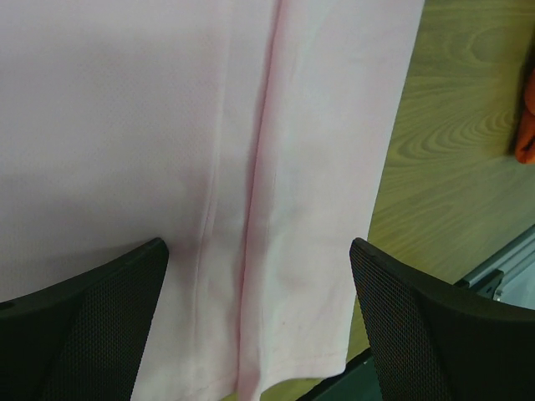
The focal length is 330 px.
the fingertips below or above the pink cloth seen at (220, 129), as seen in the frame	below
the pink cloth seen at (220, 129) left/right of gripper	left
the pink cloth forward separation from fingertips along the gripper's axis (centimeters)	4.3
